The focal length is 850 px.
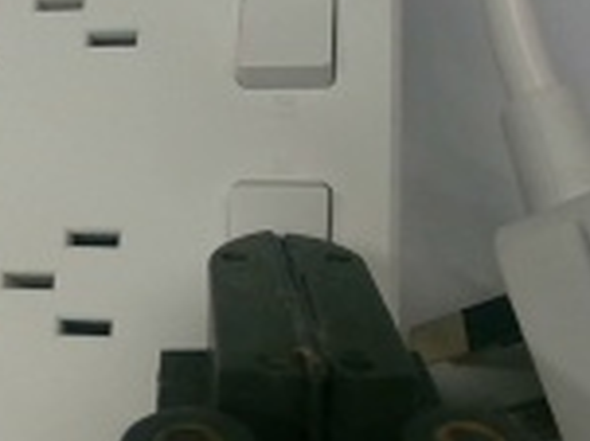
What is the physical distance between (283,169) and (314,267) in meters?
0.031

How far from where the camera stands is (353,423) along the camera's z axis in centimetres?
7.2

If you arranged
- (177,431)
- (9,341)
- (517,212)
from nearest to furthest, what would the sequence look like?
(177,431)
(9,341)
(517,212)

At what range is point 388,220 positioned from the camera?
0.379 feet

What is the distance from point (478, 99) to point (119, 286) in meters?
0.068

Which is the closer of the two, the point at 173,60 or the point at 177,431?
the point at 177,431

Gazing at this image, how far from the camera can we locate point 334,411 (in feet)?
0.236

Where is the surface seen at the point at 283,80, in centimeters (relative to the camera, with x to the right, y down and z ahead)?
(-0.2, -2.0, 12.2)

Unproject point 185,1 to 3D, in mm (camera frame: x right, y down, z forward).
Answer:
(-17, -33, 128)

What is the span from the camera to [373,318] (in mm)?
82

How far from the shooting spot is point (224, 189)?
11.9cm

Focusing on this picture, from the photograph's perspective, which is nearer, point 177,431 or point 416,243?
point 177,431

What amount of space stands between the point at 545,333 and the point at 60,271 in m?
0.065

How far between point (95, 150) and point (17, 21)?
0.087 feet

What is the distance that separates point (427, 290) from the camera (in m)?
0.137

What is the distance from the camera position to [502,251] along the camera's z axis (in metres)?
0.108

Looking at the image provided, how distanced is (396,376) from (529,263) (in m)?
0.039

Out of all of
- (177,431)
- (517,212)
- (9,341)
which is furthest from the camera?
(517,212)

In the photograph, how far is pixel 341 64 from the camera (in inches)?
4.82

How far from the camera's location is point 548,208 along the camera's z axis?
11.6 centimetres

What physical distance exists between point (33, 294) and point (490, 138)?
0.252 ft

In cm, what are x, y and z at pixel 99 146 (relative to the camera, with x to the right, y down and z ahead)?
(-2.9, -1.1, 12.3)
